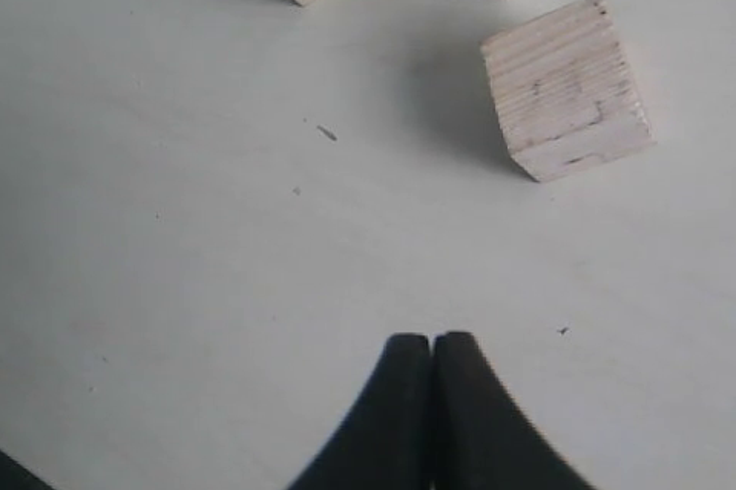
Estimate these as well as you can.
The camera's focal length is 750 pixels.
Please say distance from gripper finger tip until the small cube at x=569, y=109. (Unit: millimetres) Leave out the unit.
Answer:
178
